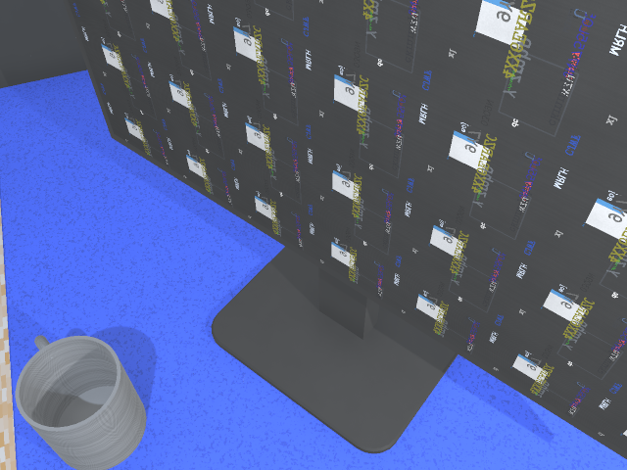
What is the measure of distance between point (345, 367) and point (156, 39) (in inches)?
13.48

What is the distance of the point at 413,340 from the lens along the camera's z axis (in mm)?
636

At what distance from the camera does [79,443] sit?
51.6 cm

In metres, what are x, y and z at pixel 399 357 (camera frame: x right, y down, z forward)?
(0.084, 0.120, 0.624)

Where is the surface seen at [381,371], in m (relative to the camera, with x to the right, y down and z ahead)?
(0.066, 0.132, 0.616)

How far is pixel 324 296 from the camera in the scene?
629 millimetres

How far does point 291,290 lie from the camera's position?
675mm

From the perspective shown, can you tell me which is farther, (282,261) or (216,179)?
(282,261)

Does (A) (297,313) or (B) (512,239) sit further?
(A) (297,313)

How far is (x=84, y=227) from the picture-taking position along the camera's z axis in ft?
2.44

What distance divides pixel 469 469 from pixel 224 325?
27.0 centimetres

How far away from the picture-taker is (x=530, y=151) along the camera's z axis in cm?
34.0

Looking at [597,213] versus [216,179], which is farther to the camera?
[216,179]

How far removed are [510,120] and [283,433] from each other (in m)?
0.38

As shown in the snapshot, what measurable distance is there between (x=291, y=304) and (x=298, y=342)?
4.5 centimetres

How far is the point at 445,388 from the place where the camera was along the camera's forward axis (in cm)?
61.5

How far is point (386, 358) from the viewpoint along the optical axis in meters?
0.62
